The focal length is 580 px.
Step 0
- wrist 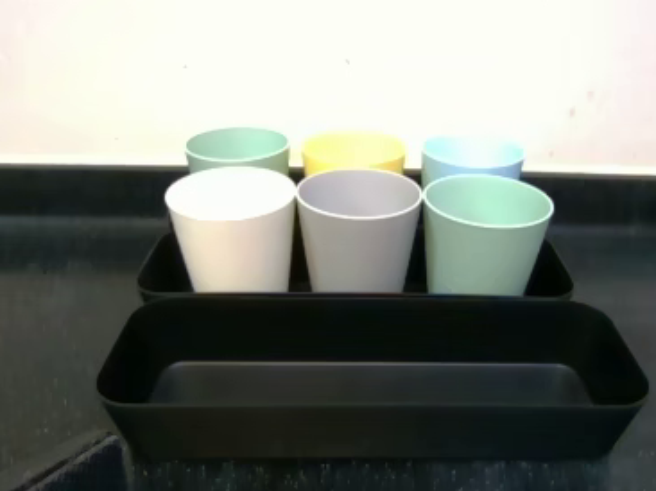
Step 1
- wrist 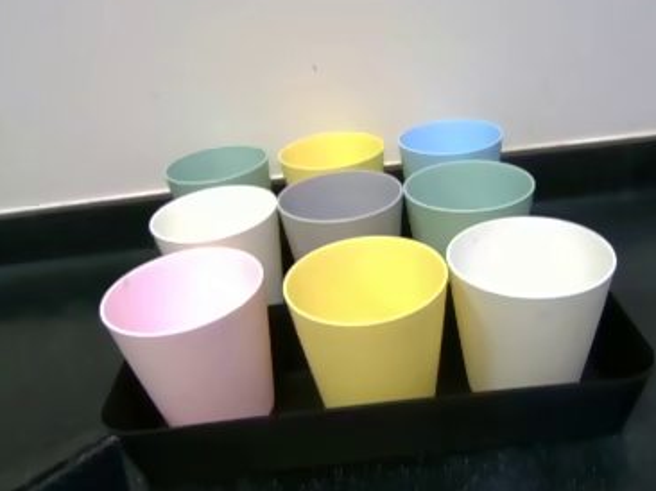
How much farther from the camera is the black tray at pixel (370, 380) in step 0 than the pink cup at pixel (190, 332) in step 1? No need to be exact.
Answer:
3 inches
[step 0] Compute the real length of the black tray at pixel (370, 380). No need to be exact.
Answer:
10 inches
